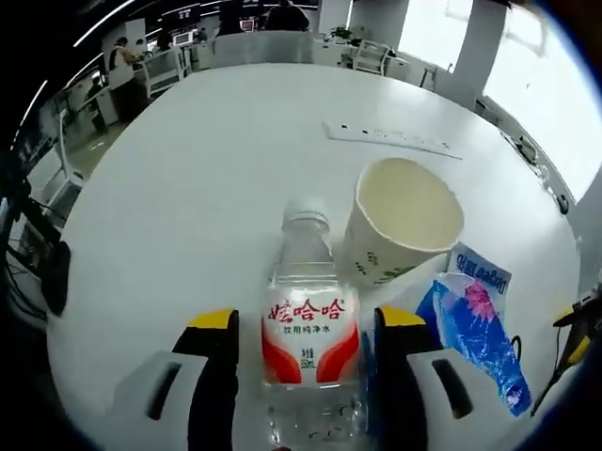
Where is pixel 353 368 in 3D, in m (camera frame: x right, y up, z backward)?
(0.021, -0.065, -0.070)

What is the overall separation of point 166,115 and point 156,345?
1.383 ft

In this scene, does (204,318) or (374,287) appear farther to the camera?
(374,287)

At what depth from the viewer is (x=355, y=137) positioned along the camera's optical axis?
26.9cm

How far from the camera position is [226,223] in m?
0.169

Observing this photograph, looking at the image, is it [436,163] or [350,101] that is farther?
[350,101]

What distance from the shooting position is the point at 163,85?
1469 mm

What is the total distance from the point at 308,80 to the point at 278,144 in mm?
344

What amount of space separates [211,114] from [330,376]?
390 mm

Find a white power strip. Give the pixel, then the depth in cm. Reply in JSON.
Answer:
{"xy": [390, 140], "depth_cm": 28.1}

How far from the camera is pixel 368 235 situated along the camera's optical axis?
0.303 feet

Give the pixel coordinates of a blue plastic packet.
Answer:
(474, 323)

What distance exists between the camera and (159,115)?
0.302 m

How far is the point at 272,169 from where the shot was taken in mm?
213

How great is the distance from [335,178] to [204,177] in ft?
0.483

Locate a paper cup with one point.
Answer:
(404, 221)

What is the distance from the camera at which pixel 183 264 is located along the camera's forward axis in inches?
5.62

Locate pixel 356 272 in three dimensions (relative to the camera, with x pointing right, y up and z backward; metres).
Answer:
(0.035, -0.034, -0.133)

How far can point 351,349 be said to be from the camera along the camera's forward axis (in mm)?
75

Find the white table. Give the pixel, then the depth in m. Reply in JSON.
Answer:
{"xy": [188, 188], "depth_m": 0.189}

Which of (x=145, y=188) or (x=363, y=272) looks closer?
(x=363, y=272)

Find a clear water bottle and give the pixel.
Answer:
[306,329]
